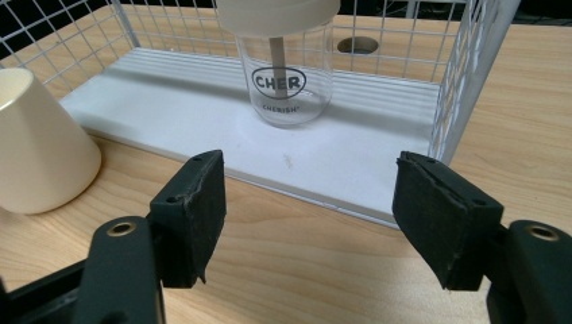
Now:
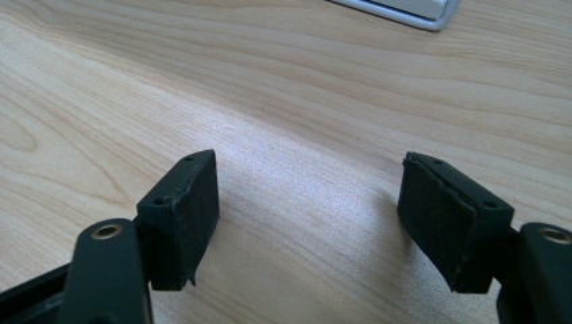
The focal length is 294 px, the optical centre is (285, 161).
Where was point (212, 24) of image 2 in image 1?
[240, 242]
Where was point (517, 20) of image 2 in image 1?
hidden
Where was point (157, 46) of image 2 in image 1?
hidden
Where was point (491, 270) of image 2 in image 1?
on the gripper
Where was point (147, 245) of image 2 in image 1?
on the gripper
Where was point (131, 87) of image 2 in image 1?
[183, 311]
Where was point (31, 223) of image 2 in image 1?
out of view
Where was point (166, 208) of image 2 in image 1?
on the gripper
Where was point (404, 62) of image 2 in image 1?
[391, 268]
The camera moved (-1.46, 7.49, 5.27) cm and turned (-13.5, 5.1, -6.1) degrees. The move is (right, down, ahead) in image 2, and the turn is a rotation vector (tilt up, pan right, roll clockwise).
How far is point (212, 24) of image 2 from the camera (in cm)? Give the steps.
Match in image 1: (240, 242)
Lens distortion: small
Corrected for the turn = (240, 242) rotated by (13.5, -5.1, 6.1) degrees = (210, 165)
Shift in y = 165 − 24 = 141 px
Pixels from centre = 165 − 161 = 4 px
Depth = (focal length × move down − pixels from centre × move ahead) / shift = (294 × 7.49 − 4 × 5.27) / 141 = (2202.06 − 21.08) / 141 = 2180.98 / 141 = 15.5 cm
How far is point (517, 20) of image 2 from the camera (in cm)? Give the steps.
Match in image 1: hidden, so can't triangulate
Estimated depth ≈ 15.8 cm
